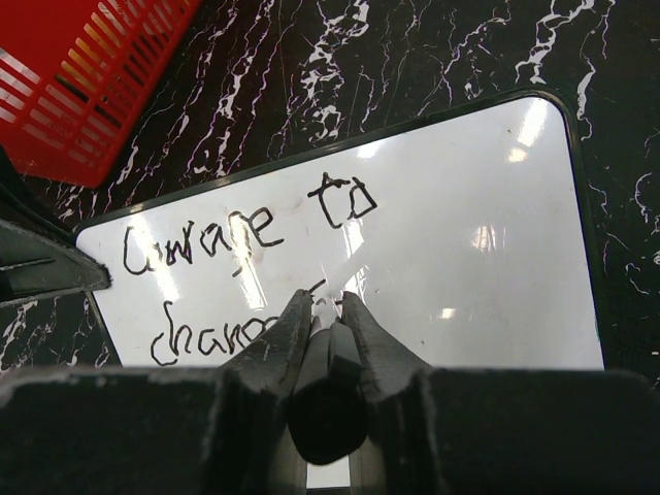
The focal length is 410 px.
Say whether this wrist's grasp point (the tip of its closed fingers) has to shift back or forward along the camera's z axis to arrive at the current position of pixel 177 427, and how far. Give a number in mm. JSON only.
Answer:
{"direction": "back", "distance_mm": 111}

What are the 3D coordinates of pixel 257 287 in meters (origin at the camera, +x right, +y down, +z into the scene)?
(-0.045, 0.021, 0.236)

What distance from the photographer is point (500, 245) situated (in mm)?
201

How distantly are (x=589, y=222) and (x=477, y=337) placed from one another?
0.079 m

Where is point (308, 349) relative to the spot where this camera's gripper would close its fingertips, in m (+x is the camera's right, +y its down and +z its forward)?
(-0.005, 0.006, -0.042)

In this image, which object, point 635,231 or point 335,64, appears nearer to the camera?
point 635,231

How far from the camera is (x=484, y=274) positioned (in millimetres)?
206

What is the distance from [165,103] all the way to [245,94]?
0.378ft

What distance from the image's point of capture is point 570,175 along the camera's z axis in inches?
7.38

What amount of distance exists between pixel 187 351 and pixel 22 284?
113 mm

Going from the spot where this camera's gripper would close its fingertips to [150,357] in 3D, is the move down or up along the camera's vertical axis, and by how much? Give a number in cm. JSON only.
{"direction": "down", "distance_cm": 5.1}

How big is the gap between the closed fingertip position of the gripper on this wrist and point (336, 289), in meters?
0.076

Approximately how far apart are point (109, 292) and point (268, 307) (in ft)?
0.362

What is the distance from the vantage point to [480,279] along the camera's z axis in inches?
8.16

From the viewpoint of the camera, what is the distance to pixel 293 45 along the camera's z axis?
0.462 meters

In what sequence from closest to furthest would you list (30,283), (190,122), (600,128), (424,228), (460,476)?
(460,476) → (424,228) → (30,283) → (600,128) → (190,122)

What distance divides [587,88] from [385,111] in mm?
171

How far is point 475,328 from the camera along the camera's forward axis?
0.213 metres

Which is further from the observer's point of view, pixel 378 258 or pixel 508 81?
pixel 508 81

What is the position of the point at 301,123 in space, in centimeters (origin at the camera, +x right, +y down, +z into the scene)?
(-3.4, -13.2, 41.5)

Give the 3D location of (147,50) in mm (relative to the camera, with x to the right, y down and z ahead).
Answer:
(-223, -242, 479)

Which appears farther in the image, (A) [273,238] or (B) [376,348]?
(A) [273,238]

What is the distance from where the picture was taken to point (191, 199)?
23.3 cm

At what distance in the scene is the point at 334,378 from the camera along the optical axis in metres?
0.076

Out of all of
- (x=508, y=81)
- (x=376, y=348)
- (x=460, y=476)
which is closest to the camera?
(x=460, y=476)

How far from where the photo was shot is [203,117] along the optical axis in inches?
18.34

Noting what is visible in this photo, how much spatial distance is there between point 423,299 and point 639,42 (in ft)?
1.015
